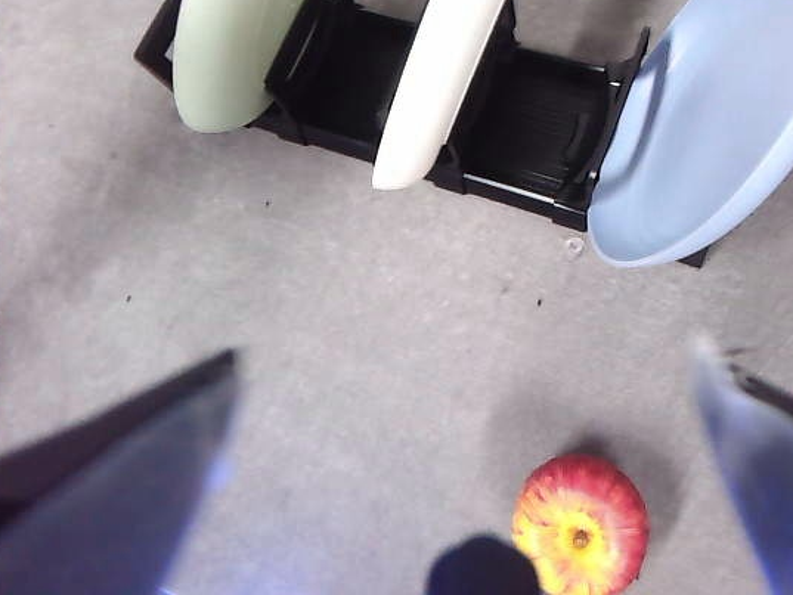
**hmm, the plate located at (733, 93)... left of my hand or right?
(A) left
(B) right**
B

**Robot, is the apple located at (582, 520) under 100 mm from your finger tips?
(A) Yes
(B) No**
A

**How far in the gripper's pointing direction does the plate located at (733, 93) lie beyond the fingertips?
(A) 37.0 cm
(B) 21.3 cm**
B

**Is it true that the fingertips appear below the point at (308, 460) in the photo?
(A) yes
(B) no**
B

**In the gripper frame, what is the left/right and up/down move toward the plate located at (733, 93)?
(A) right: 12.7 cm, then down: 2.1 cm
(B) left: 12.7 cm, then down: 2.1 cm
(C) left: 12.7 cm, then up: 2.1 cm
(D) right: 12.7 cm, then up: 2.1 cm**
D

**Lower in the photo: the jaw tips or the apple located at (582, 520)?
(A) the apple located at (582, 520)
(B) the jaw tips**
A

